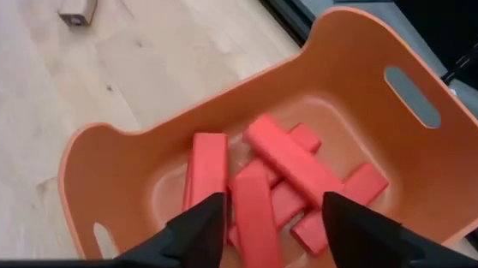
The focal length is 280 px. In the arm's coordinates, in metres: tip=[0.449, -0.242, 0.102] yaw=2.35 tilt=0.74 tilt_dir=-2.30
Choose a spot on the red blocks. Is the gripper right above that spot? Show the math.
Red blocks: pixel (266, 184)
Spot straight below the gripper: (272, 225)
Offset right in the picture: about -0.003 m
Offset up in the picture: about 0.025 m
Picture right, in the arm's axes = (cos(yaw), sin(yaw)) = (cos(2.35), sin(2.35)) = (-0.703, 0.711)
Picture up, in the arm's axes = (-sin(yaw), cos(yaw)) = (-0.711, -0.703)
Move = offset right * picture right + offset up * picture up = -0.003 * (-0.703, 0.711) + 0.025 * (-0.711, -0.703) = (-0.016, -0.020) m
New position = tip + move = (0.449, -0.242) + (-0.016, -0.020) = (0.433, -0.262) m
Length of the move = sqrt((-0.016)^2 + (-0.020)^2) = 0.026 m
Lined up (within 0.02 m)? 0.026 >= 0.02, so no
